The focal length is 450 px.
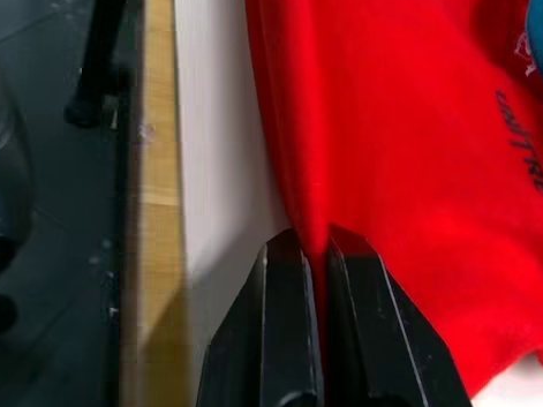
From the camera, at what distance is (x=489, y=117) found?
148 mm

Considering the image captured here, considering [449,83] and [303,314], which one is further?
[449,83]

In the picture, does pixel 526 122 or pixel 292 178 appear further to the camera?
pixel 526 122

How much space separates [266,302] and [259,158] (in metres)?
0.06

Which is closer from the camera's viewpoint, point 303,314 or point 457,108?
point 303,314

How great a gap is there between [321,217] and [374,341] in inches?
1.37

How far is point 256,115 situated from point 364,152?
0.03 metres

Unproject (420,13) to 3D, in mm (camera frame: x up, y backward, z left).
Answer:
(69, -161, -54)

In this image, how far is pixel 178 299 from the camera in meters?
0.09

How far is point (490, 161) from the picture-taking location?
13.4 centimetres

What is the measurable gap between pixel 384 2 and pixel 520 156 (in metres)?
0.07

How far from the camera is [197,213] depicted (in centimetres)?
10.8

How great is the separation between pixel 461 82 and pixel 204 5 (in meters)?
0.09

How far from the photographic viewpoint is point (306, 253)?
0.285 ft

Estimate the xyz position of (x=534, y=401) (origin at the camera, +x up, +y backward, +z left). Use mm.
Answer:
(-50, -112, -66)

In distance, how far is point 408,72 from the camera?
140 mm

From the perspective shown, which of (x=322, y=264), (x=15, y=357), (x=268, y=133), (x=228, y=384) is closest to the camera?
(x=228, y=384)

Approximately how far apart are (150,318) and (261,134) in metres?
0.06

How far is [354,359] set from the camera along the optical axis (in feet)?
0.21

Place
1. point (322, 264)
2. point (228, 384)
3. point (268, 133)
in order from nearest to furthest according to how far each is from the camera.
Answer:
point (228, 384), point (322, 264), point (268, 133)

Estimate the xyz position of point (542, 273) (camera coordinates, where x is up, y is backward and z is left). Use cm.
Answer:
(-2.0, -12.3, -7.6)

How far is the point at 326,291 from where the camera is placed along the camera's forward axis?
3.16 inches

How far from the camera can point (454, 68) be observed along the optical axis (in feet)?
0.51
